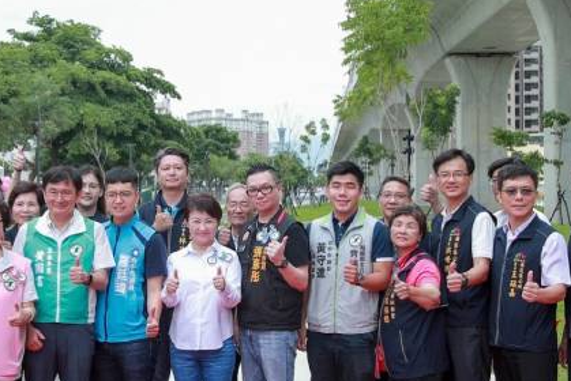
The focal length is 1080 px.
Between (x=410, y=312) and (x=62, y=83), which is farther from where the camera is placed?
(x=62, y=83)

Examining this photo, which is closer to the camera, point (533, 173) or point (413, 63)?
point (533, 173)

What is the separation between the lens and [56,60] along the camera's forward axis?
45.5m

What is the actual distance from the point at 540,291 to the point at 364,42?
26973mm

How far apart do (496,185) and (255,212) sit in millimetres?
1362

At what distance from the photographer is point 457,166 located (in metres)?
6.01

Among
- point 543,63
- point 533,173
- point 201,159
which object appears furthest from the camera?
point 201,159

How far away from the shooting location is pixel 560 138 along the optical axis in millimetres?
26514

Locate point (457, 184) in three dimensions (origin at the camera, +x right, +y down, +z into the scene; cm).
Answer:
(94, -4, 599)

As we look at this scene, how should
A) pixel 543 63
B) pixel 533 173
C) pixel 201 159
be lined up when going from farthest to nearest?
pixel 201 159 > pixel 543 63 > pixel 533 173

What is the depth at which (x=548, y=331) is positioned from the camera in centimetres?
580

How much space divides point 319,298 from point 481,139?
36.0m

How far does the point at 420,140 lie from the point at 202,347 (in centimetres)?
4077

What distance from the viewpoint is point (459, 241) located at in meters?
5.94

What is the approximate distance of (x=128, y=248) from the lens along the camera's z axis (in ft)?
19.9

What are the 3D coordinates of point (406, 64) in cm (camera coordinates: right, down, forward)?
(496, -518, 4450)

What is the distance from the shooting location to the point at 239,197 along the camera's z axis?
6271 mm

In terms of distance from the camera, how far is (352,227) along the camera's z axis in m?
6.09

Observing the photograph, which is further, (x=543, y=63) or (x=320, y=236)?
(x=543, y=63)

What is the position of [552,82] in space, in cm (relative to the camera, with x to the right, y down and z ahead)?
(666, -272, 2730)

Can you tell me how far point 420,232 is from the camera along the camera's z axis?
19.8 ft

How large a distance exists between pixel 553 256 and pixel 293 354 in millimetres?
1570

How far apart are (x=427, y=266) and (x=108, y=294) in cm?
176
